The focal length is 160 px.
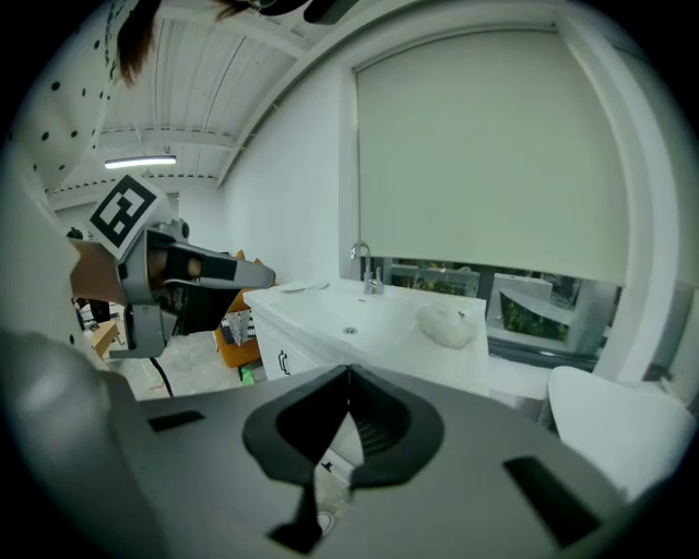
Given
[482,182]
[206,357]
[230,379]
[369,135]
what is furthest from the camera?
[206,357]

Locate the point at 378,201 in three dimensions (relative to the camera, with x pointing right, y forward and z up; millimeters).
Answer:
(164, 936, 483)

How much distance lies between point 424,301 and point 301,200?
1.072m

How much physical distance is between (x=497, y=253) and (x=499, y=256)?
0.56 inches

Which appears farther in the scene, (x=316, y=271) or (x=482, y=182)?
(x=316, y=271)

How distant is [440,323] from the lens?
39.5 cm

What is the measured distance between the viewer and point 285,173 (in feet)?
4.014

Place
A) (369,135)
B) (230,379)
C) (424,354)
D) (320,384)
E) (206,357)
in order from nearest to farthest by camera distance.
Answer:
1. (320,384)
2. (424,354)
3. (369,135)
4. (230,379)
5. (206,357)

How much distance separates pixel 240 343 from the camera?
100.7 centimetres

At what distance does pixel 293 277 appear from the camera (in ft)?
4.451

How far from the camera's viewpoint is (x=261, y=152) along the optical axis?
1.516 metres

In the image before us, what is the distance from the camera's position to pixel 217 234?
126.83 inches

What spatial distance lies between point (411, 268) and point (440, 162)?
987mm

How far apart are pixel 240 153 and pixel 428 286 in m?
3.425

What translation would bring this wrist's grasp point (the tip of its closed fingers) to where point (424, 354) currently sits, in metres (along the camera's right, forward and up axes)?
(0.182, 0.252, -0.124)

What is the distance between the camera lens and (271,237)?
1.524 m

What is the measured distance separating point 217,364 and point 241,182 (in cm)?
244.1

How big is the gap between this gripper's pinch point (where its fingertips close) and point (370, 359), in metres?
0.233

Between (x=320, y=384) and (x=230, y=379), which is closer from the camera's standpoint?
(x=320, y=384)

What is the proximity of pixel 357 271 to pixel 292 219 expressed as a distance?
2.234 ft

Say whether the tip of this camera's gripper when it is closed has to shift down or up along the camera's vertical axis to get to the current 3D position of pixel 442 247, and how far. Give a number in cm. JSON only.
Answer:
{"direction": "up", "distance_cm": 22.2}

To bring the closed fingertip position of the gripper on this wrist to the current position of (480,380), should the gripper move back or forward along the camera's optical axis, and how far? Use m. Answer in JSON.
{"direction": "forward", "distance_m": 0.118}

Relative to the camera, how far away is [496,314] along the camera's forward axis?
115.7 cm

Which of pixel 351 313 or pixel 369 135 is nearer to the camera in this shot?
pixel 351 313

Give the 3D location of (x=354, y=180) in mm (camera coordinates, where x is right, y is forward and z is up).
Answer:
(19, 986, 660)

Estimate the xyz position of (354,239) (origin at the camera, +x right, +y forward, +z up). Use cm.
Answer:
(1.9, 107.1, 27.3)

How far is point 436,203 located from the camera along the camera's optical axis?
0.736m
